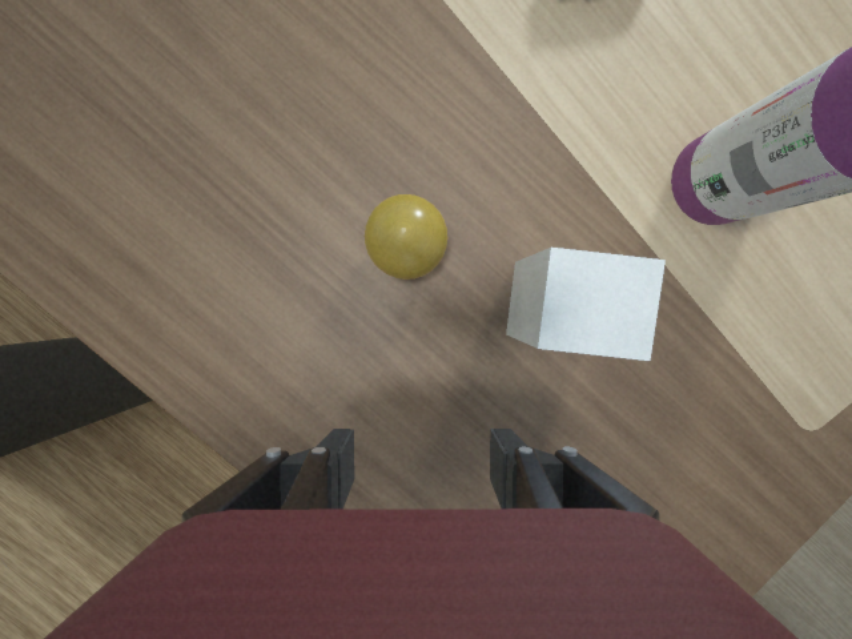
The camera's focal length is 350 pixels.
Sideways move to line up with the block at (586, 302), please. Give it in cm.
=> right by 6.9 centimetres
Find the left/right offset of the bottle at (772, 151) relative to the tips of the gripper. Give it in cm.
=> right by 14.3 centimetres
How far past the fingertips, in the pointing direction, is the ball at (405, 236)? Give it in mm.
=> 17 millimetres
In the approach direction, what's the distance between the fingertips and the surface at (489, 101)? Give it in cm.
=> 5.8 centimetres
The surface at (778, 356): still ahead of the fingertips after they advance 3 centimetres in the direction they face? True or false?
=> true
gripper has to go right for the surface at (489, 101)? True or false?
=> true
